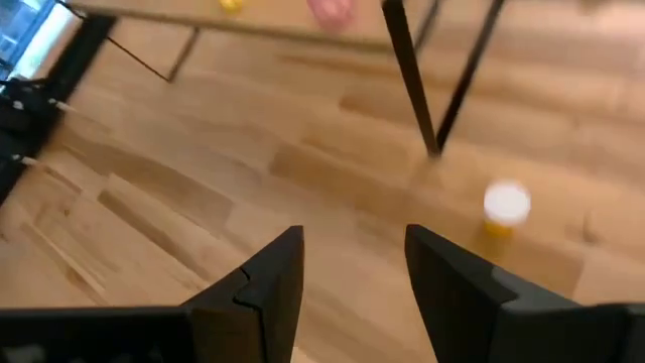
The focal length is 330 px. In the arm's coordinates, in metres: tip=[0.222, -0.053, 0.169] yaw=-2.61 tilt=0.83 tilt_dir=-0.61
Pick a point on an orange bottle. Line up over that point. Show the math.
Orange bottle: pixel (504, 206)
Where the gripper would land: (434, 279)
Error right in the picture ~ 0.055 m
Error up in the picture ~ 0.038 m
Picture right, in the arm's axes = (cos(yaw), sin(yaw)) = (cos(-2.61), sin(-2.61)) = (-0.862, -0.507)
Picture up, in the arm's axes = (-sin(yaw), cos(yaw)) = (0.507, -0.862)
Move = error right * picture right + error up * picture up = 0.055 * (-0.862, -0.507) + 0.038 * (0.507, -0.862) = (-0.028, -0.061) m
Goal = tip + move = (0.222, -0.053) + (-0.028, -0.061) = (0.194, -0.114) m
Distance to move = sqrt((-0.028)**2 + (-0.061)**2) = 0.067 m
Lined up before moving (within 0.02 m)? 0.067 >= 0.02, so no
